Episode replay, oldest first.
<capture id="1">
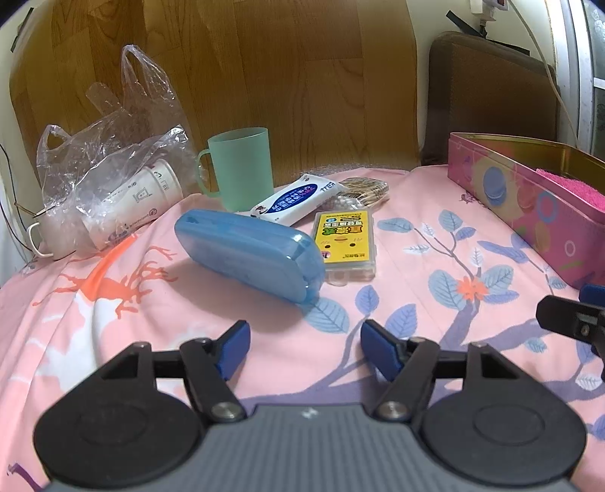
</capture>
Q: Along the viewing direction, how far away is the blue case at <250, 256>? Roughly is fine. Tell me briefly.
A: Its depth is about 0.18m.
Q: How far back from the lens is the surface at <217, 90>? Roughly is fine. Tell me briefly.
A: Approximately 0.35m.
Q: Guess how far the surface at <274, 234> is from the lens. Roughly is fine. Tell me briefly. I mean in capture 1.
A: Around 0.18m.
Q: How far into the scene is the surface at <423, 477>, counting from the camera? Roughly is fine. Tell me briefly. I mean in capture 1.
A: Close to 0.04m.
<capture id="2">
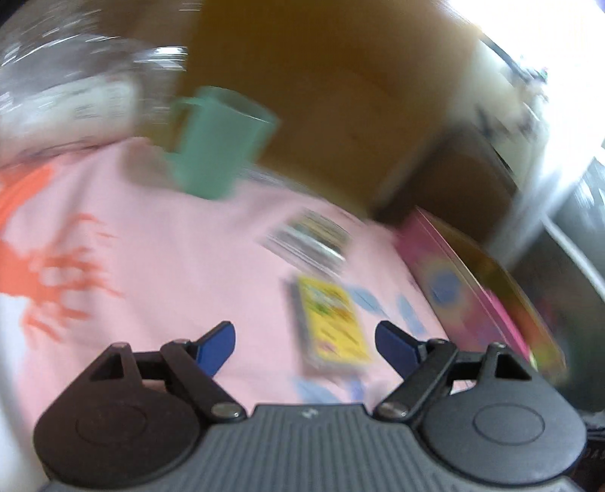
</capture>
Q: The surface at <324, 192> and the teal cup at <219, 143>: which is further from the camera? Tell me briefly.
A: It would be the surface at <324, 192>.
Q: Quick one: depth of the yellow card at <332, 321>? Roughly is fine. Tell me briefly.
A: About 0.20m from the camera.
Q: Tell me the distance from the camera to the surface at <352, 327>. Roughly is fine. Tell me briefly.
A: Depth: 0.21m.
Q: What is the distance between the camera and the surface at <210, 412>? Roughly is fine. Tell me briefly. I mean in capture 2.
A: Estimated at 0.06m.
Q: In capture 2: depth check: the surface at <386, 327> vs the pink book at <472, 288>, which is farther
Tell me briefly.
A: That's the pink book at <472, 288>.
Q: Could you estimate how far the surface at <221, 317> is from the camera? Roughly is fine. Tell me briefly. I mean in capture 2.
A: Maybe 0.17m.
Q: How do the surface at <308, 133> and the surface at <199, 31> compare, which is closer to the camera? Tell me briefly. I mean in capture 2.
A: The surface at <199, 31>, it seems.
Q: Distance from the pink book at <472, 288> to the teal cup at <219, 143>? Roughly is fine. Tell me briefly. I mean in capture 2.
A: Somewhere around 0.32m.
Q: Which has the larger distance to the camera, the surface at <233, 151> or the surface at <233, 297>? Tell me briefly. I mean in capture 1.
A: It would be the surface at <233, 151>.
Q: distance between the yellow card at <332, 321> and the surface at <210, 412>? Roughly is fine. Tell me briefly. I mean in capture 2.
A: They're about 0.15m apart.
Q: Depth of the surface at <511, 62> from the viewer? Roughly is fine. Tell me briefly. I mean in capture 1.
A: The camera is 0.32m from the surface at <511, 62>.
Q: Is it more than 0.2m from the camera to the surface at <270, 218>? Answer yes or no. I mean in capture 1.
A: yes
